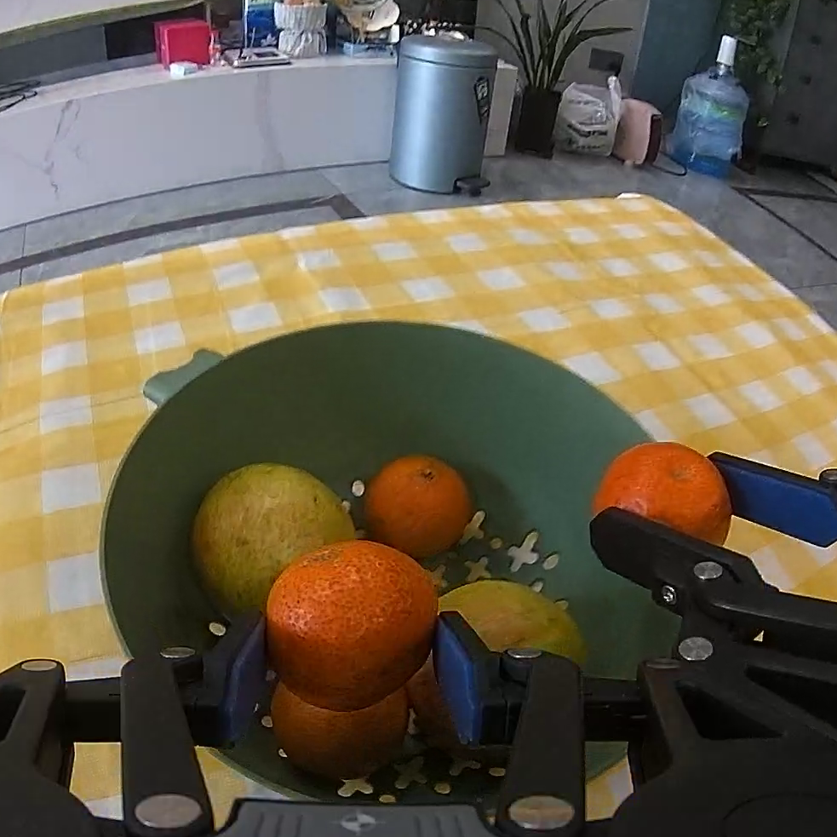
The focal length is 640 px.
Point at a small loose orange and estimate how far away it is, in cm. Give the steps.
Pixel: (415, 504)
Edges: (368, 481), (465, 526)
Span in the image = sqrt((465 - 368)^2 + (526 - 481)^2) = 107 px
True span ≈ 4.5 cm
Depth = focal length * true span / span in the image = 640 * 4.5 / 107 = 26.9 cm
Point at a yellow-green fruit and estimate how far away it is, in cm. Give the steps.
Pixel: (267, 532)
Edges: (199, 576), (322, 481)
Span in the image = sqrt((322 - 199)^2 + (576 - 481)^2) = 155 px
True span ≈ 5.5 cm
Depth = focal length * true span / span in the image = 640 * 5.5 / 155 = 22.7 cm
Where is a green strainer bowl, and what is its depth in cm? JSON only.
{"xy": [355, 385], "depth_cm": 26.6}
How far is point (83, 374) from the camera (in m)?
0.35
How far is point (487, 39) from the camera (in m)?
1.66
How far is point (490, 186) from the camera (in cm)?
157.9
